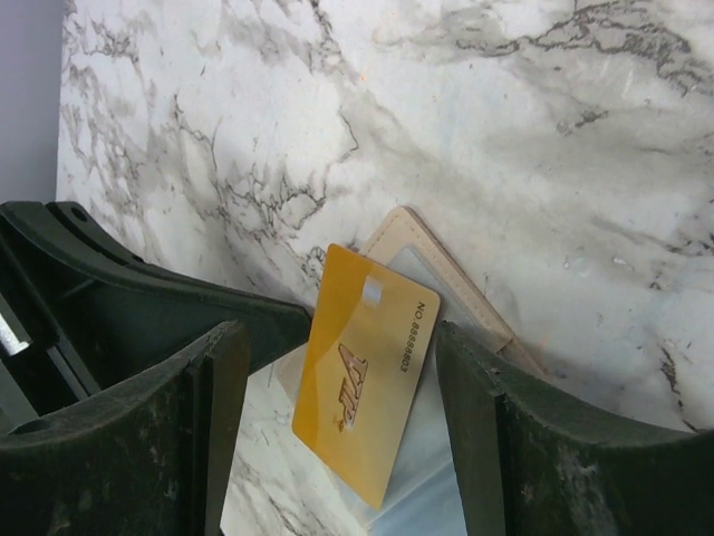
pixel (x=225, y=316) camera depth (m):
0.192
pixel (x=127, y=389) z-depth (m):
0.092
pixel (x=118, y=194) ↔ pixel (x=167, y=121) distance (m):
0.105
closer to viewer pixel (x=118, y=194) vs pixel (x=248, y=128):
pixel (x=248, y=128)
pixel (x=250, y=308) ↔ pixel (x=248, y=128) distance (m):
0.092
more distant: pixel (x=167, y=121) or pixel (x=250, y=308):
pixel (x=167, y=121)
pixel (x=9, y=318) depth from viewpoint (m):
0.163
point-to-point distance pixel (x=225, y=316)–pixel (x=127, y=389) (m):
0.100
